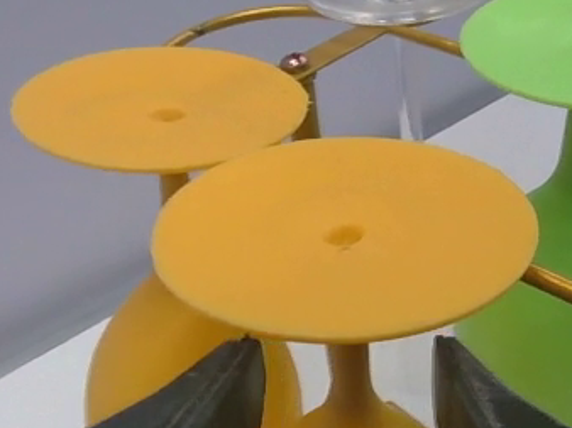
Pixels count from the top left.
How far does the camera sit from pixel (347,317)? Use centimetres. 11 centimetres
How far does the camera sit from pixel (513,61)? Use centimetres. 18 centimetres
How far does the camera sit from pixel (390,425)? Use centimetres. 16 centimetres
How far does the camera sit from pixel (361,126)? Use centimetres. 79 centimetres
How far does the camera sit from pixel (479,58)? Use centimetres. 18 centimetres
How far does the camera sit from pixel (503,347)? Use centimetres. 24 centimetres
